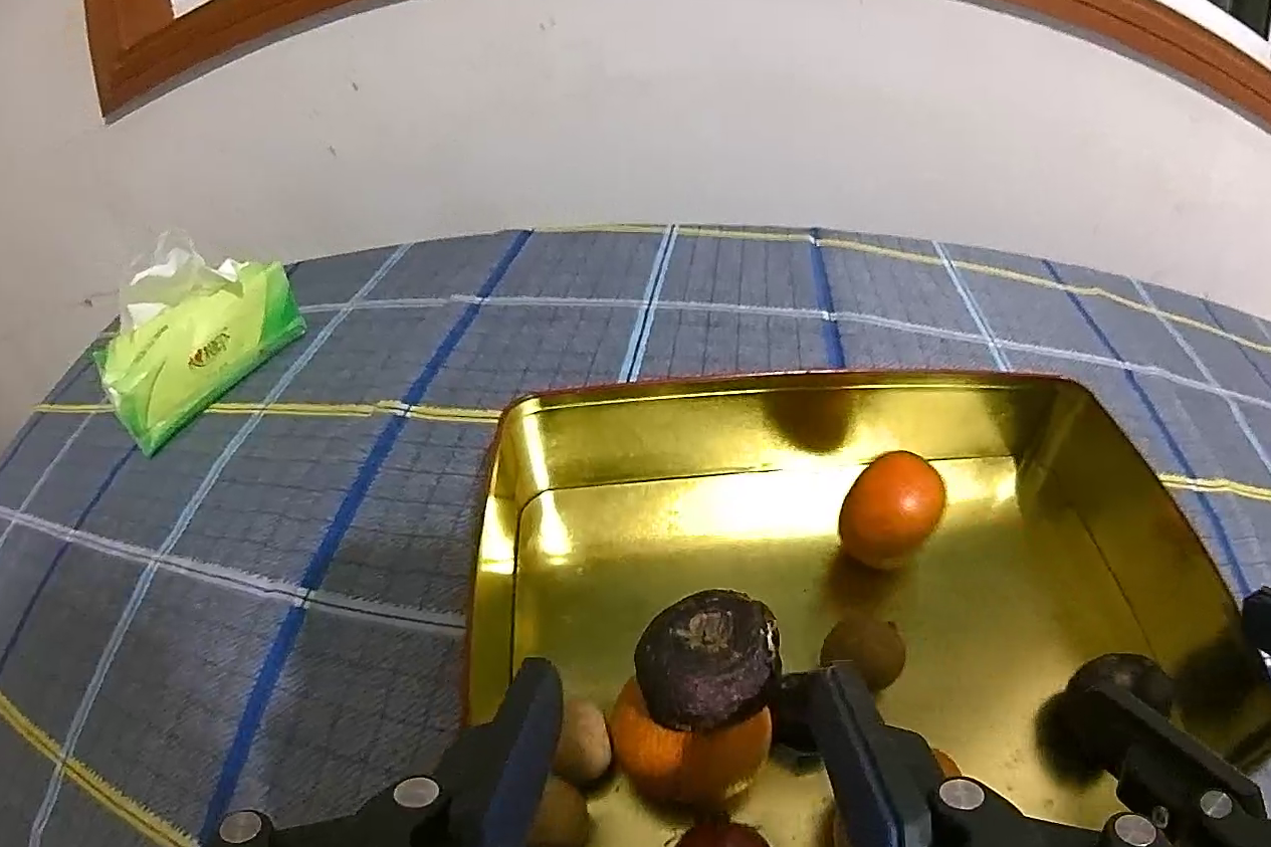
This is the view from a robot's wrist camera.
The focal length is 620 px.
1. Exchanging the dark wrinkled fruit at pixel (x=707, y=659) with the green tissue pack, does the green tissue pack travel toward the image's left or right side?
right
2. Would it be false to say the green tissue pack is to the right of the dark wrinkled fruit at pixel (x=707, y=659) from the camera's view?
yes
3. If pixel size alone were used to judge real size, would that method overestimate or underestimate the green tissue pack relative to the dark wrinkled fruit at pixel (x=707, y=659)?
underestimate
4. A list sorted from nearest to farthest from the camera puts the green tissue pack before the dark wrinkled fruit at pixel (x=707, y=659). Is that order correct or wrong?
wrong
